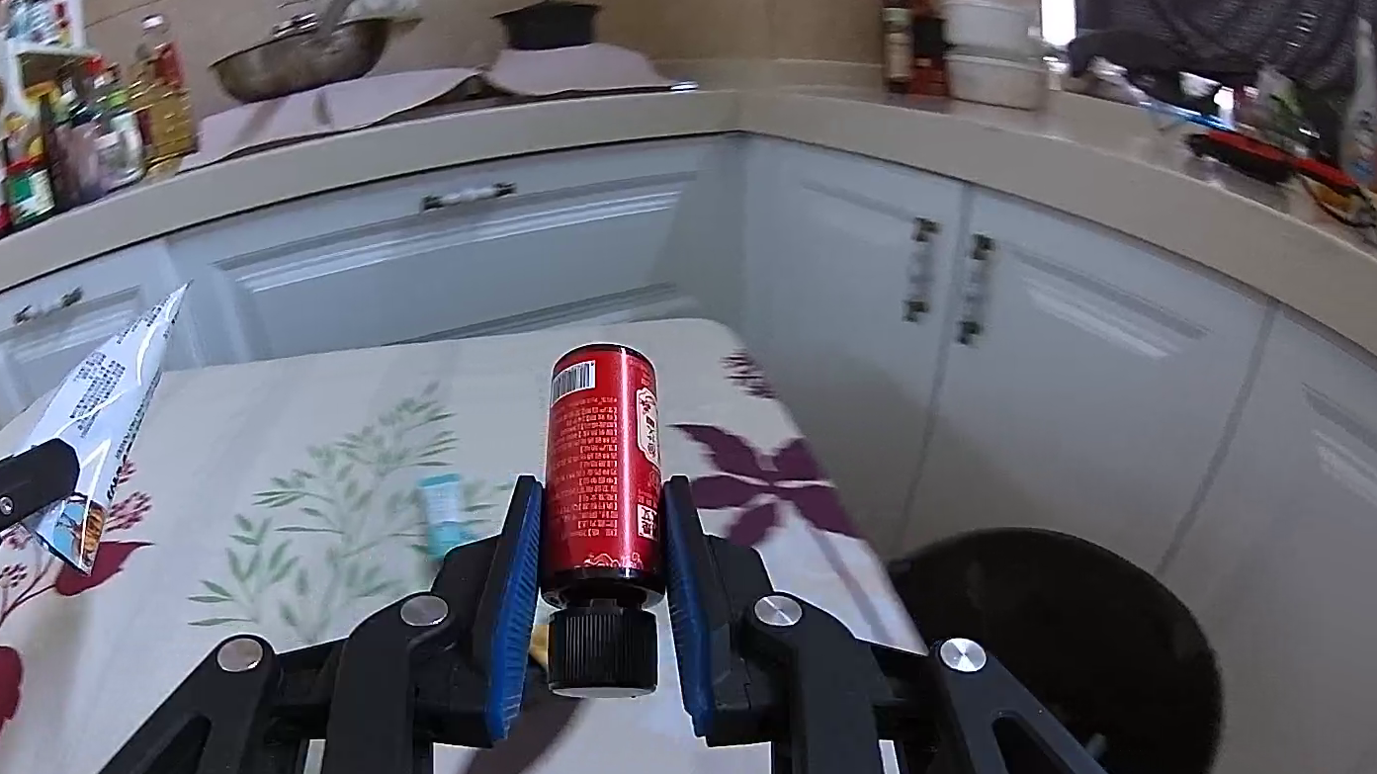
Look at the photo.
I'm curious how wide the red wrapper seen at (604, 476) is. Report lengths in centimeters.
2.1 cm

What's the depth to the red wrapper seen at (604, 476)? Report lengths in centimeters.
10.8 cm

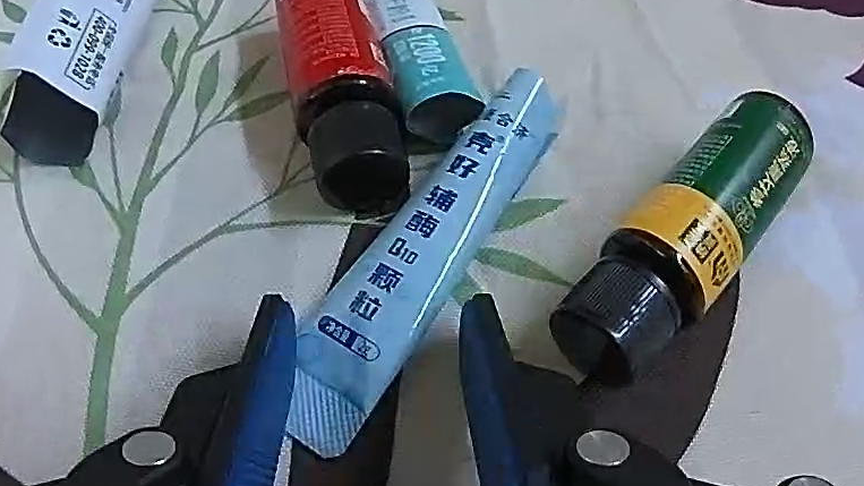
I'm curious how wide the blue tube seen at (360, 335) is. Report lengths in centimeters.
1.6 cm

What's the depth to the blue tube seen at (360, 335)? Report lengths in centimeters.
11.9 cm

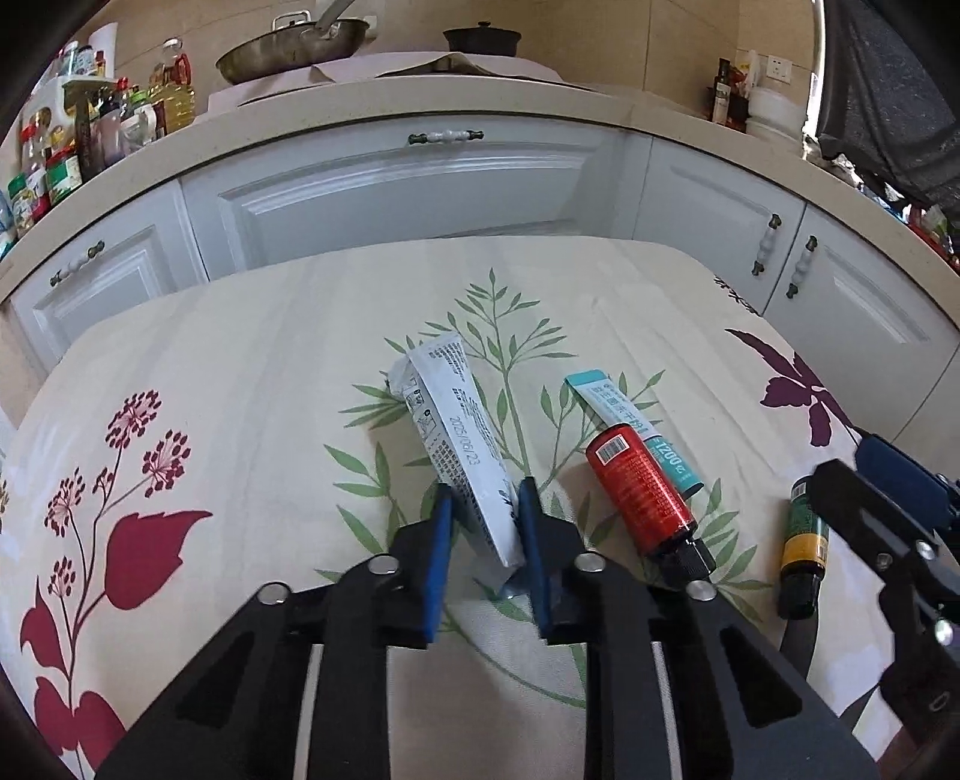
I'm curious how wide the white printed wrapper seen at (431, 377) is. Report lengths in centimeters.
2.3 cm

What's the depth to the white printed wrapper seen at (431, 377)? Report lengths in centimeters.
13.0 cm

